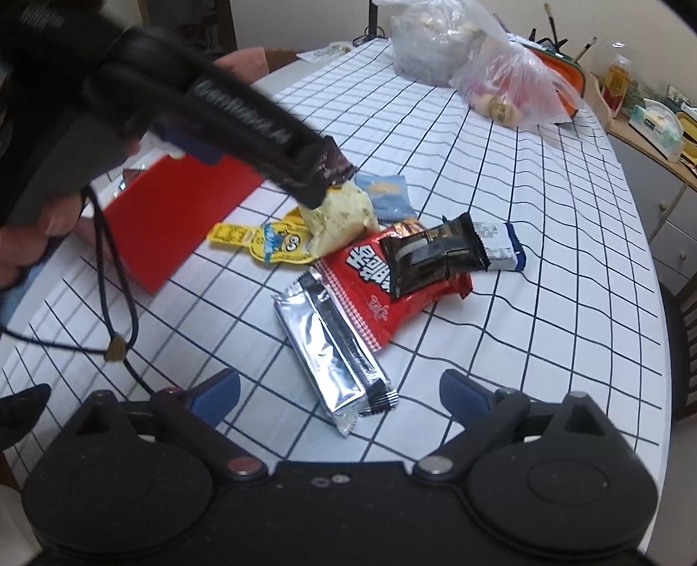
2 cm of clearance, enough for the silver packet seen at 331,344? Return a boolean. False
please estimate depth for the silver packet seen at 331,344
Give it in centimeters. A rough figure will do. 23
